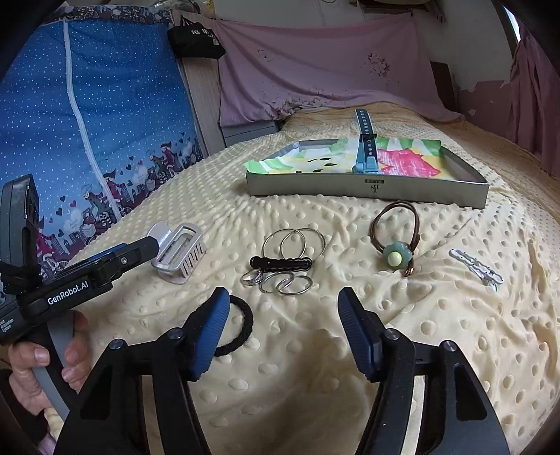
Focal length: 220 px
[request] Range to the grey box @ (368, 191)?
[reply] around 23.7 centimetres
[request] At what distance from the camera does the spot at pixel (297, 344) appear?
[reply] around 11.8 centimetres
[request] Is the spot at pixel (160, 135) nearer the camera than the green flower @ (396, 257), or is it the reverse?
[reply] the green flower @ (396, 257)
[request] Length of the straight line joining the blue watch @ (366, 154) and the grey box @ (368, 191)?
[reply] around 6.2 centimetres
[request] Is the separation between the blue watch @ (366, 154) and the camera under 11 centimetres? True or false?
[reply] false
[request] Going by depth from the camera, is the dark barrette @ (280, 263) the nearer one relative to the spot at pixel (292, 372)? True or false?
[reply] false
